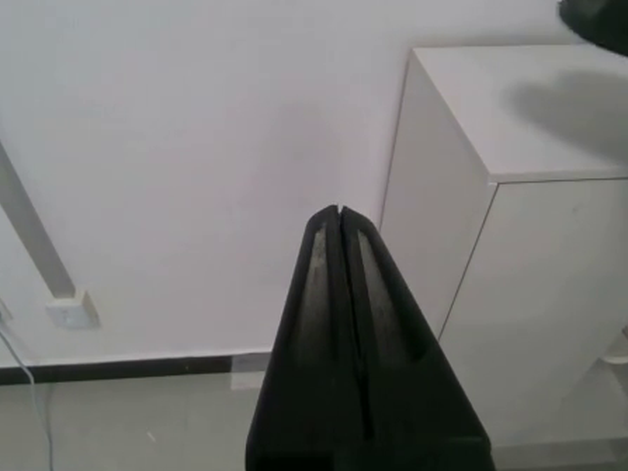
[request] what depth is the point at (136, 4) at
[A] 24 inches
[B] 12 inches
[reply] A
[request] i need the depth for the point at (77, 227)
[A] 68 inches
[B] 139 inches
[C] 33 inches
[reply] C
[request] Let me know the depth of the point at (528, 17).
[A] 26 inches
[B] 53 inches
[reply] A
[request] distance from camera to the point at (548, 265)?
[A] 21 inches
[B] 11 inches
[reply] A
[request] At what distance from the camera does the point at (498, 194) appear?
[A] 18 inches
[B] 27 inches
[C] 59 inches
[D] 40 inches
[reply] A
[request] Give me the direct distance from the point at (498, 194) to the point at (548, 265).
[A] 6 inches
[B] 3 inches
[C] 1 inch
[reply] A
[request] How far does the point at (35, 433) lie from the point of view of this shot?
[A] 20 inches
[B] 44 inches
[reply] B
